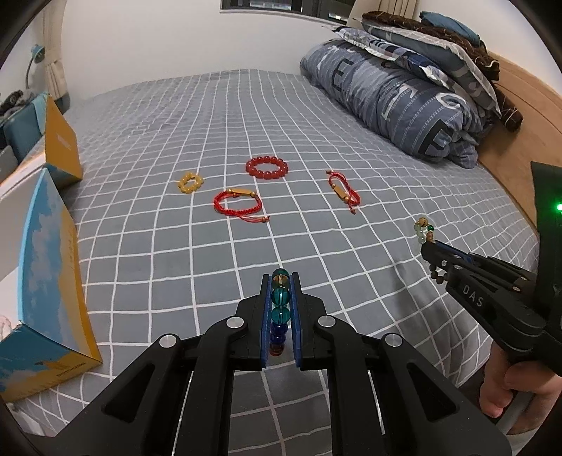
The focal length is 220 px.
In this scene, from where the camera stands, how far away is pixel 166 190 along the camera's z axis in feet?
1.00

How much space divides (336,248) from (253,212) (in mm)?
117

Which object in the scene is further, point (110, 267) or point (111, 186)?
point (111, 186)

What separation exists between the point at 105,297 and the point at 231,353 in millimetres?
216

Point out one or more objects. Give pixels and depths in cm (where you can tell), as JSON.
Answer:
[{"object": "multicoloured glass-bead bracelet", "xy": [280, 298]}, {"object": "grey checked bedspread", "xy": [158, 246], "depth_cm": 23.1}, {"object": "red bead bracelet", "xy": [267, 167]}, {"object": "wooden headboard", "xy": [520, 133]}, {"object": "yellow bead bracelet", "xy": [190, 182]}]

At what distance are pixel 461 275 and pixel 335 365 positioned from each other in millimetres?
112

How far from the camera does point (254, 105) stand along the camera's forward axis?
670 millimetres

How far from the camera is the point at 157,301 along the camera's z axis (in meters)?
0.19

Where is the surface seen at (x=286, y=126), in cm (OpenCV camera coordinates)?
(2.1, -28.6, 54.9)

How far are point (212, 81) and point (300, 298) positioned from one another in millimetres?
1064

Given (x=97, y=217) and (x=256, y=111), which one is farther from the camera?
(x=256, y=111)

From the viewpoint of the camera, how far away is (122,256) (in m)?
0.21

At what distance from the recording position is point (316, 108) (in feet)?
2.34

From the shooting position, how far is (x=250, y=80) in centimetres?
82.3

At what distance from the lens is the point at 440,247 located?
15.6 cm

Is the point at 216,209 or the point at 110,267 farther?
the point at 216,209

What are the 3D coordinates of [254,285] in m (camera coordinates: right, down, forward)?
(-0.025, 0.057, 0.217)

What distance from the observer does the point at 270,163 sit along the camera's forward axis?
39.2 cm
